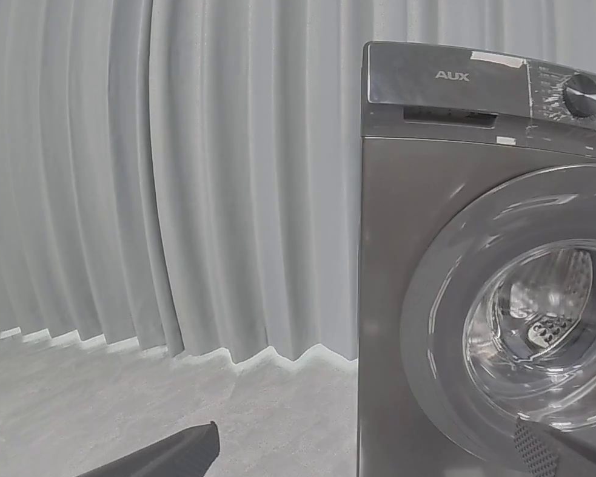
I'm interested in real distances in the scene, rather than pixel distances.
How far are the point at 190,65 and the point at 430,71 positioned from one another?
0.81 metres

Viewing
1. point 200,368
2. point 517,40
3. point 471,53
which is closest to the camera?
point 471,53

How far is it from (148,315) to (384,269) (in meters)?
1.00

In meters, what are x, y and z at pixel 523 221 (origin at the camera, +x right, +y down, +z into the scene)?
(0.288, -0.027, 0.344)

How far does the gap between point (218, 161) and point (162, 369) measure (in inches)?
29.79

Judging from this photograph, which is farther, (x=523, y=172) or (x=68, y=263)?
(x=68, y=263)

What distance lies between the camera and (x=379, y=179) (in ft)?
1.30

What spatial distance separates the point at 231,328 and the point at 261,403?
28.2cm

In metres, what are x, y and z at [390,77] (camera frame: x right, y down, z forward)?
(0.106, -0.199, 0.356)

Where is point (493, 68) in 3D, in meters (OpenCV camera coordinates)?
(0.236, -0.225, 0.328)

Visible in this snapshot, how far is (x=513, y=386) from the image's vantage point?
43.0cm

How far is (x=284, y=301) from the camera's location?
102.7cm

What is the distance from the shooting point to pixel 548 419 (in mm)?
405

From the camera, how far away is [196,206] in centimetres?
102.5

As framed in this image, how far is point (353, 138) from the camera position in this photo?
869mm

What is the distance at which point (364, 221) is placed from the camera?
41.5 centimetres

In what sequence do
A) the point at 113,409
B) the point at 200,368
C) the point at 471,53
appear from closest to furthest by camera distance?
the point at 471,53
the point at 113,409
the point at 200,368

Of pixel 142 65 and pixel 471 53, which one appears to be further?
pixel 142 65

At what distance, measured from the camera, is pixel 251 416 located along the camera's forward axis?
0.84 meters

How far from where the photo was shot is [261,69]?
87.6cm

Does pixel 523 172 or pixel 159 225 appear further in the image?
pixel 159 225

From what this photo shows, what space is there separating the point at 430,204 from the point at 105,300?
1.23m

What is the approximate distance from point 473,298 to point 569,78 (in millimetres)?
335
